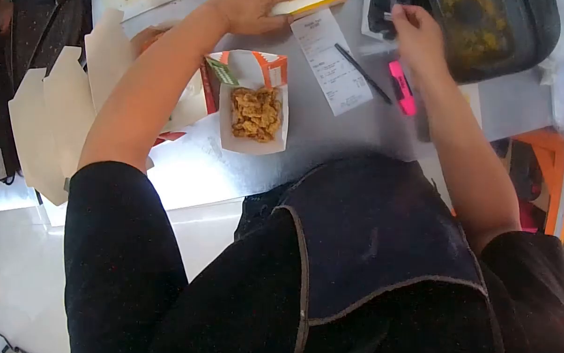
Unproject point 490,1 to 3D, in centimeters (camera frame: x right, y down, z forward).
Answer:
(41.6, -34.9, 38.5)

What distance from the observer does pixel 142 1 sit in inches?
17.07

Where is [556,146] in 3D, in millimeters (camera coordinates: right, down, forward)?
(763, -63, 522)

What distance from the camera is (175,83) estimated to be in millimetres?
306

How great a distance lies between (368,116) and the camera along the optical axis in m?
0.657

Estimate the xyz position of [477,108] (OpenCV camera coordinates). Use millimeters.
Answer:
(364, -122, 436)

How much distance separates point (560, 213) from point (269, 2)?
93.6cm

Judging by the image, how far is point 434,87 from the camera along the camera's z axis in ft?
1.056

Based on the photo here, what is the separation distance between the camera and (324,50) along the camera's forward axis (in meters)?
0.466

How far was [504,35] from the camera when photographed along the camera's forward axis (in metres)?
0.406

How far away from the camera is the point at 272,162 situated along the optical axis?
1.734 feet

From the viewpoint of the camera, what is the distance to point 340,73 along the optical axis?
477 millimetres

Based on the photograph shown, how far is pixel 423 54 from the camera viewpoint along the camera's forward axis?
0.320 meters
